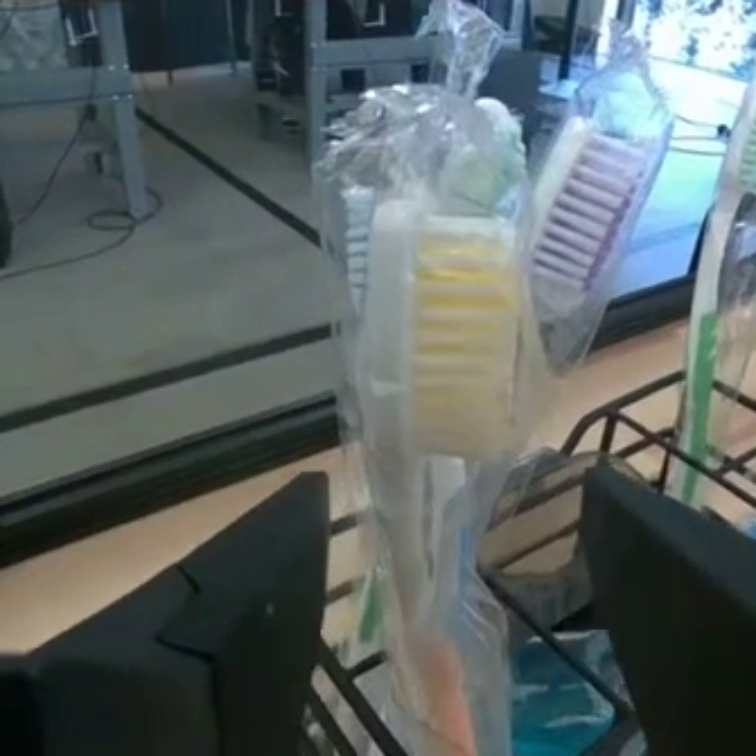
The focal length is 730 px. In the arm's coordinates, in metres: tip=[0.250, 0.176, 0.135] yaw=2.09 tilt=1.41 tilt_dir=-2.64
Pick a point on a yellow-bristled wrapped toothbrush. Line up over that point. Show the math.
Yellow-bristled wrapped toothbrush: pixel (438, 362)
Where the gripper would land: (464, 484)
Gap right in the image ≈ -0.005 m
Gap up in the image ≈ 0.005 m
Image right, in the arm's axes = (cos(yaw), sin(yaw)) = (cos(2.09), sin(2.09)) = (-0.496, 0.868)
Image up, in the arm's axes = (-sin(yaw), cos(yaw)) = (-0.868, -0.496)
Move = gap right × image right + gap up × image up = -0.005 × (-0.496, 0.868) + 0.005 × (-0.868, -0.496) = (-0.002, -0.007) m
New position = tip + move = (0.250, 0.176) + (-0.002, -0.007) = (0.248, 0.169) m
Distance to move = √((-0.002)² + (-0.007)²) = 0.007 m
Lined up already (within 0.02 m)? 0.007 < 0.02, so yes
